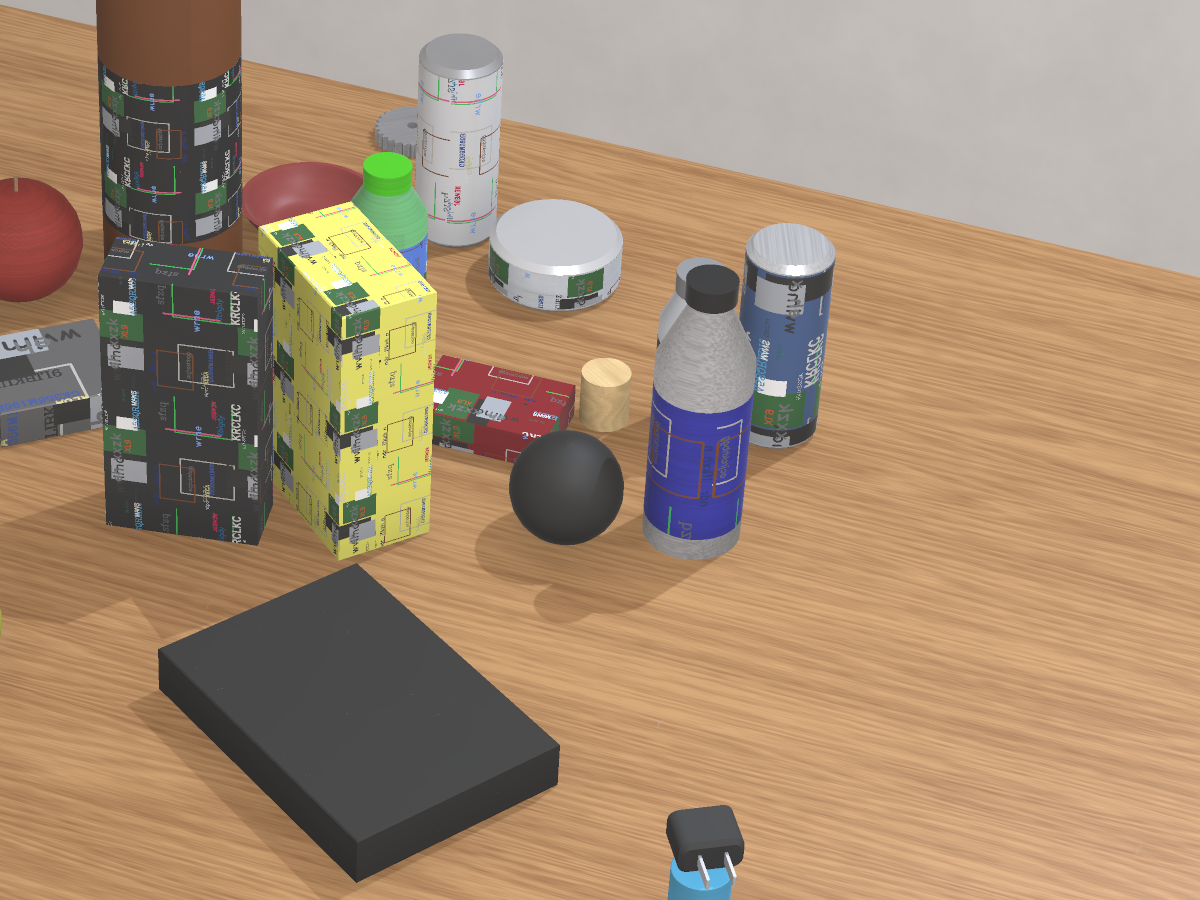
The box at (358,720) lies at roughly 1.97 m from the camera.
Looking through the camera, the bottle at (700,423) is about 2.08 m away.
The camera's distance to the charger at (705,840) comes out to 1.71 m.
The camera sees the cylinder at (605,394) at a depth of 2.22 m.
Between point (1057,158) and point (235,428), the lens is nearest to point (235,428).
